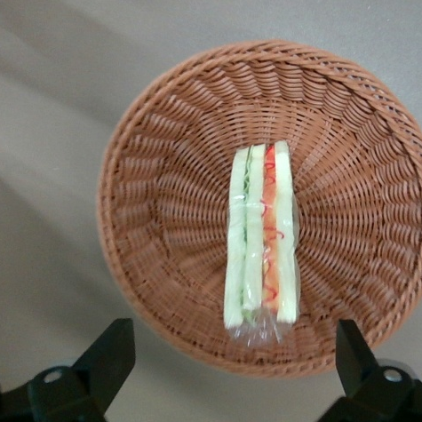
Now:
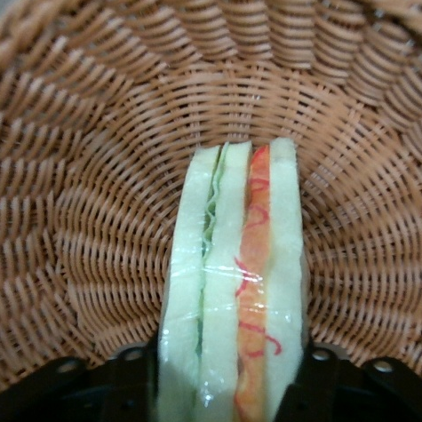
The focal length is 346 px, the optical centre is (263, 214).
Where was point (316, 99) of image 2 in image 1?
[306, 116]
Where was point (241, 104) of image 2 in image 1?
[264, 122]
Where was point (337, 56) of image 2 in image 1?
[315, 95]
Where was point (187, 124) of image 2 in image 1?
[235, 134]
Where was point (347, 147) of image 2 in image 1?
[325, 143]
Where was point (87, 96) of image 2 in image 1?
[179, 122]
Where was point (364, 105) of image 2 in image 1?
[333, 119]
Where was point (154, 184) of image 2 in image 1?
[216, 169]
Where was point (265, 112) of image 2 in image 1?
[278, 125]
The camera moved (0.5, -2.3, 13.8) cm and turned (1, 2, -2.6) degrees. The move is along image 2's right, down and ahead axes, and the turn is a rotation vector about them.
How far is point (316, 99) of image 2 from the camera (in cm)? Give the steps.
Same point in image 1: (306, 116)
Lens distortion: small
With the camera's turn undone = (306, 116) rotated by (-1, -2, 2.6) degrees = (298, 125)
Parallax in y = 125 − 99 = 26 px
Pixels from centre = 125 − 214 = -89 px
Depth = (focal length × move down − pixels from centre × move ahead) / parallax = (346 × (-2.3) − (-89) × 13.8) / 26 = (-795.8 − (-1228.2)) / 26 = 432.4 / 26 = 16.6 cm
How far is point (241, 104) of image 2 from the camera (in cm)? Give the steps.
Same point in image 1: (264, 122)
Lens distortion: small
With the camera's turn undone = (264, 122) rotated by (-1, -2, 2.6) degrees = (256, 128)
Parallax in y = 128 − 104 = 24 px
Pixels from centre = 128 − 214 = -86 px
Depth = (focal length × move down − pixels from centre × move ahead) / parallax = (346 × (-2.3) − (-86) × 13.8) / 24 = (-795.8 − (-1186.8)) / 24 = 391 / 24 = 16.3 cm
